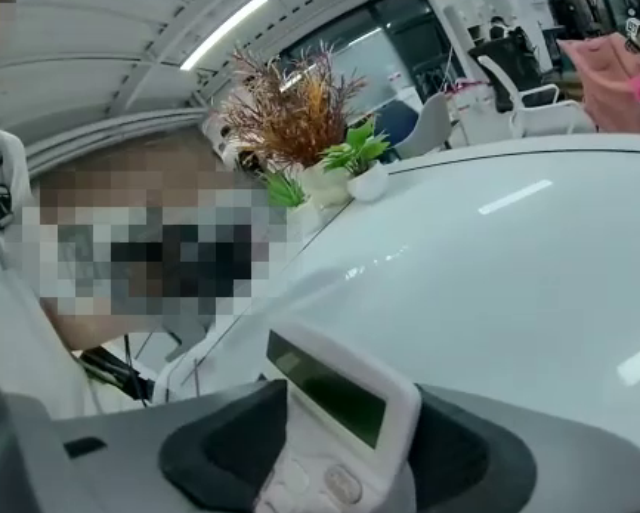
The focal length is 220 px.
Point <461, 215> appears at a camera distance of 17.6 centimeters.
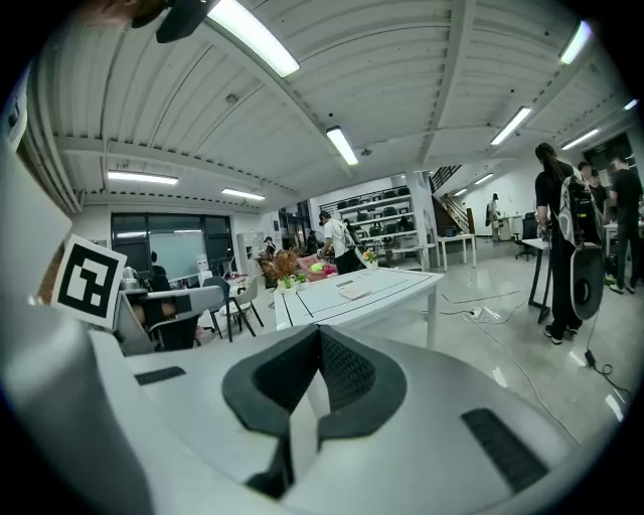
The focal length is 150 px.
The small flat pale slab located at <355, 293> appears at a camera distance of 65.6 centimeters.
